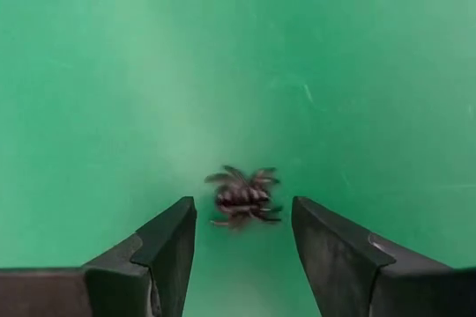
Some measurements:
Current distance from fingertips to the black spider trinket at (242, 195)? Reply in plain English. I estimate 0.8 centimeters.
